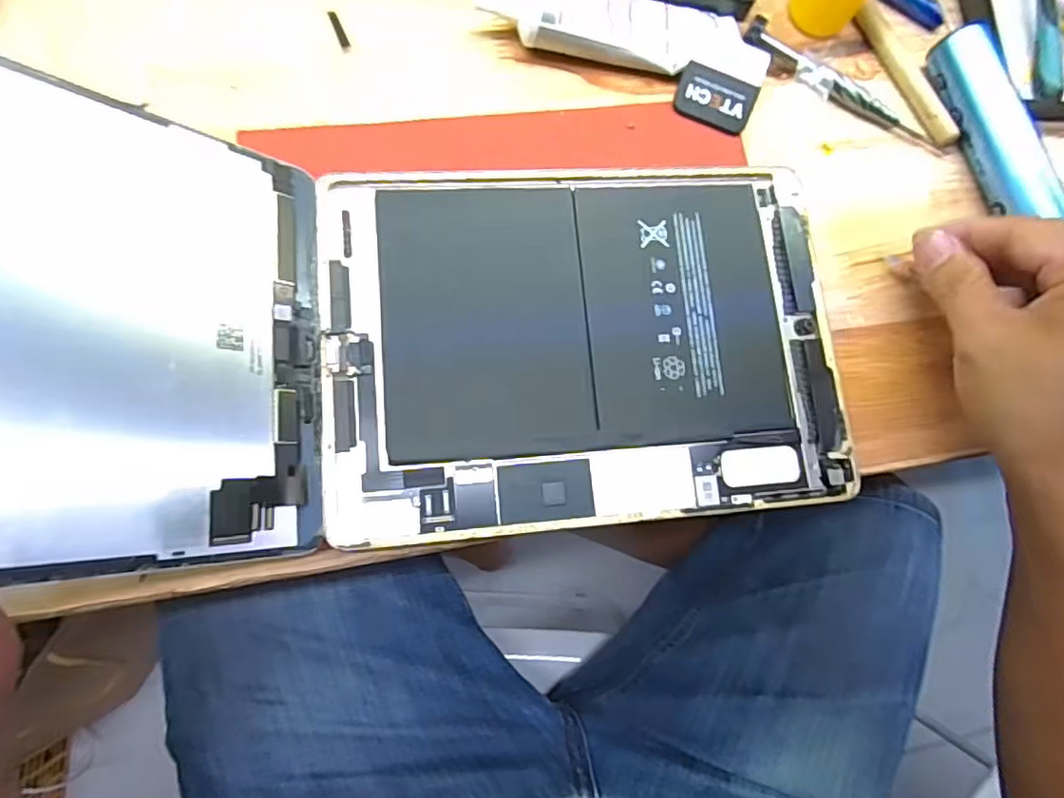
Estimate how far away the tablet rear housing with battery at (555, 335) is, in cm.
27.8
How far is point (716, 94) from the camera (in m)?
0.306
